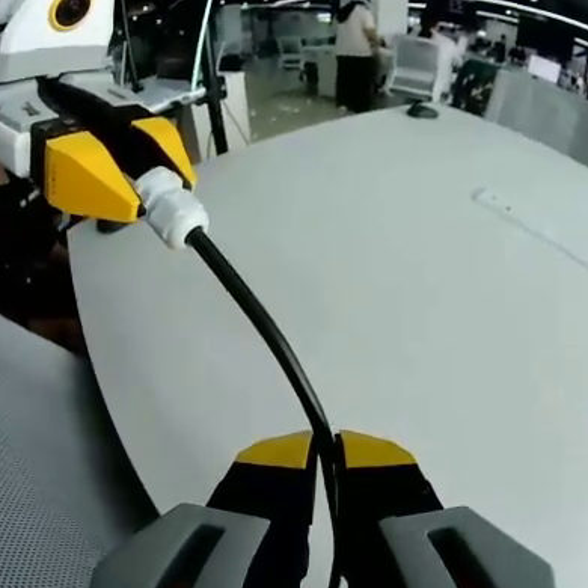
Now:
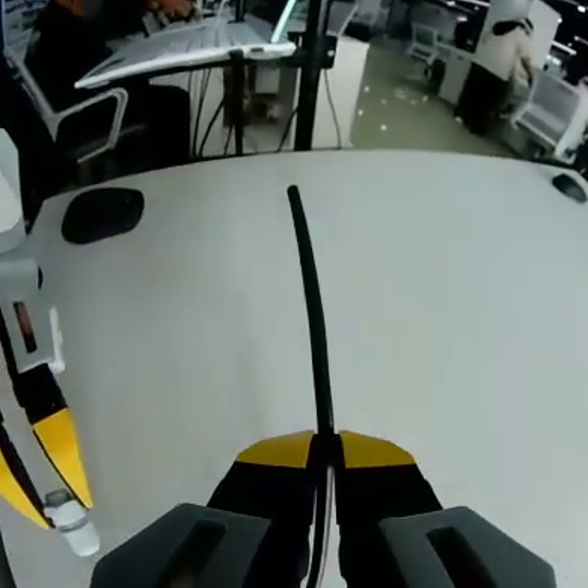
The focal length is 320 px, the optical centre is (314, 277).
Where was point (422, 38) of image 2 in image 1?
[289, 48]
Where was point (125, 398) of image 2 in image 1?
[184, 266]
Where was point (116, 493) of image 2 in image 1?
[194, 303]
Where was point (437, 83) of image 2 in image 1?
[314, 83]
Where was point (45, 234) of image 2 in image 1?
[84, 239]
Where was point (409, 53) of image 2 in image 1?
[281, 66]
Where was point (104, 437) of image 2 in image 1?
[178, 285]
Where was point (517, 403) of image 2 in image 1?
[395, 208]
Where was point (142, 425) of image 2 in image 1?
[198, 270]
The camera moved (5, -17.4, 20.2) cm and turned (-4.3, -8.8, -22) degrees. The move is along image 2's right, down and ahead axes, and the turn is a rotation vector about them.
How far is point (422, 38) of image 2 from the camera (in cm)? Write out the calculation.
Same point in image 1: (289, 48)
Lens distortion: too large to triangulate
Depth ≈ 316.8 cm
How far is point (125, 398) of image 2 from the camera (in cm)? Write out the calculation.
Same point in image 1: (184, 266)
Lens distortion: too large to triangulate
Depth ≈ 18.1 cm
